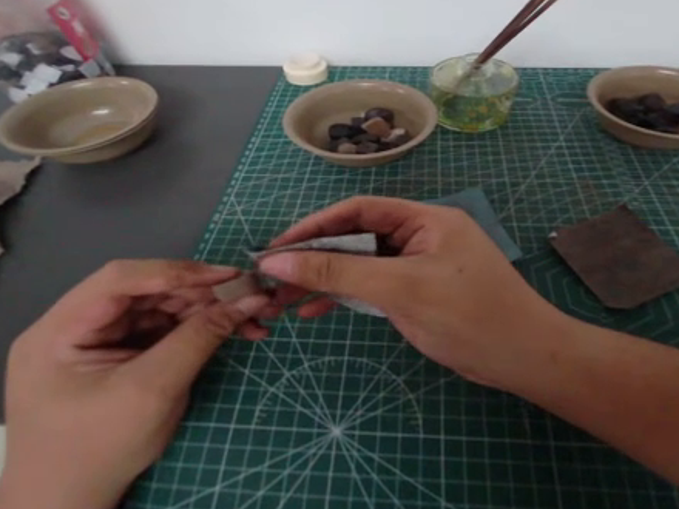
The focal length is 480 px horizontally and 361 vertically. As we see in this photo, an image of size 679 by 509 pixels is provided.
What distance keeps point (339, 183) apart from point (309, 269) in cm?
16.2

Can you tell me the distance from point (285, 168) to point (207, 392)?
7.63 inches

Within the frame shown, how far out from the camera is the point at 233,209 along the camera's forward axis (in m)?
0.352

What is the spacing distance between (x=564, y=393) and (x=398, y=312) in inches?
2.91

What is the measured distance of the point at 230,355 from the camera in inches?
11.63

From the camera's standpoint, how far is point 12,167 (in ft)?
1.316

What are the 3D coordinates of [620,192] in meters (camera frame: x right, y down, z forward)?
(0.198, -0.055, 0.320)

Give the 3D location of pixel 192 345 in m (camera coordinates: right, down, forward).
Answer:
(-0.058, 0.045, 0.227)

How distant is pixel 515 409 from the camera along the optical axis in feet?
0.866

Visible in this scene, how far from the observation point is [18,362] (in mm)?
220

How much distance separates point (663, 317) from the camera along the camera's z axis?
0.888 ft

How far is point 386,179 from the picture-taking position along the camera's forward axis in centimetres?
35.1

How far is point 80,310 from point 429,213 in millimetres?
147

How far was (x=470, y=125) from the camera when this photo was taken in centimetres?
35.5

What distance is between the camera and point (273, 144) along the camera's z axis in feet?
1.265

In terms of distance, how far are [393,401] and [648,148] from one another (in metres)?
0.291

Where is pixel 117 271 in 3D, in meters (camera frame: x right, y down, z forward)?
(-0.087, 0.006, 0.212)
